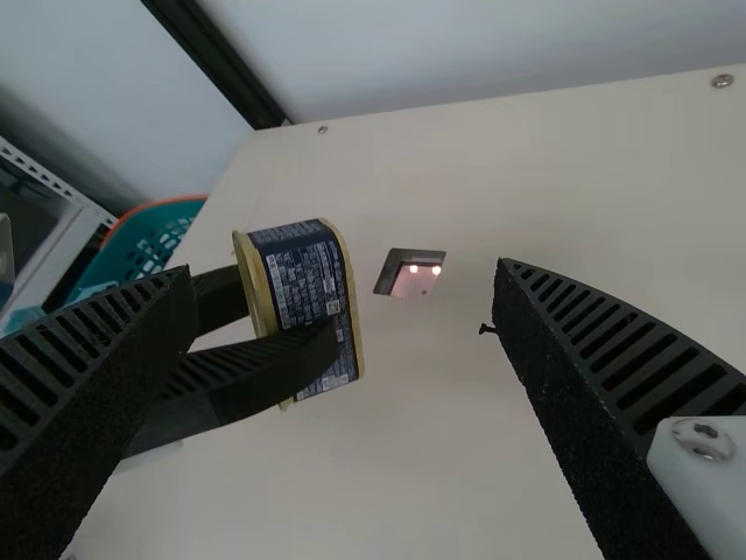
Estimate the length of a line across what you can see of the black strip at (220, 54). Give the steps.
Real size ≈ 5.3 cm
Opposite edges: (203, 70), (231, 45)
Size in the image = √((231 − 203)² + (70 − 45)²) = 38 px
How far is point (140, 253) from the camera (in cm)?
90.2
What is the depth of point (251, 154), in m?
0.687
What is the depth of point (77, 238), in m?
1.211
